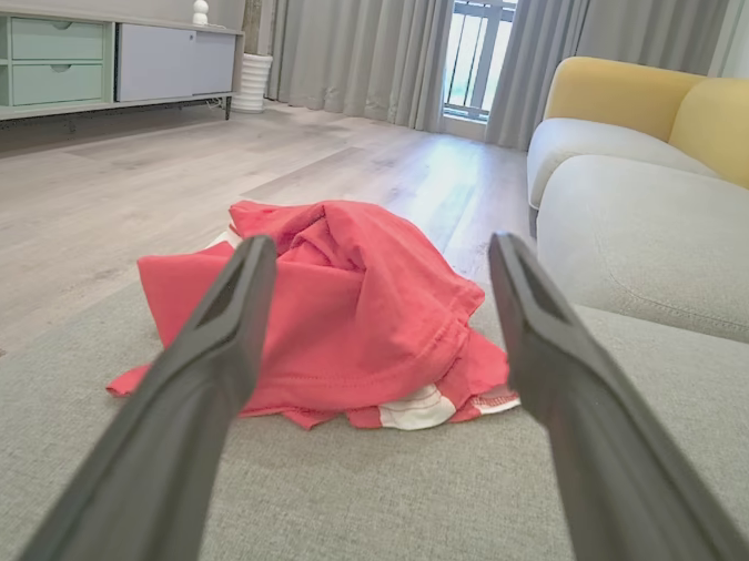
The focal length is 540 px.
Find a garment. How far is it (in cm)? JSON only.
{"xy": [356, 318], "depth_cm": 29.8}
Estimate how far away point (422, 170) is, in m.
2.64
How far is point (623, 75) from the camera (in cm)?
268.3
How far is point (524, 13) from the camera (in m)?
3.56
